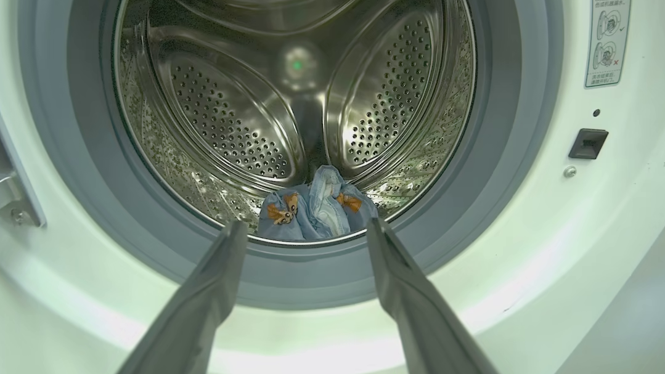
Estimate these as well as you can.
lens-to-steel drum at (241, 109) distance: 53.5 centimetres
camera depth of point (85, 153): 17.7 centimetres
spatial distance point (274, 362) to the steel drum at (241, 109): 40.6 centimetres
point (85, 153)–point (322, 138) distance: 40.5 centimetres
